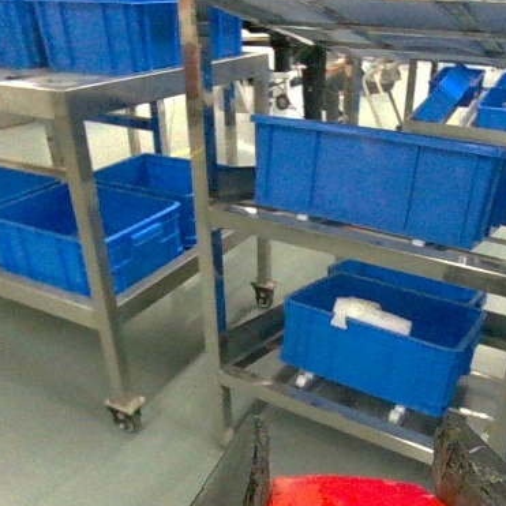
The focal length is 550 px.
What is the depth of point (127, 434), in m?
1.50
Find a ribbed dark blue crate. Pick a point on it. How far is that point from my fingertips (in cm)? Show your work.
Where the fingertips would meet: pixel (350, 436), depth: about 10.1 cm
Ribbed dark blue crate: pixel (401, 183), depth: about 94.8 cm
Forward = object depth - fingertip depth = 94.8 - 10.1 = 84.7 cm
Right of the fingertips: about 16.4 cm
Down from the fingertips: about -24.6 cm
Total distance = sqrt(forward^2 + right^2 + down^2) = sqrt(84.7^2 + 16.4^2 + (-24.6)^2) = 89.7 cm
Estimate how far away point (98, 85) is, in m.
1.12
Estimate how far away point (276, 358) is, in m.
1.53
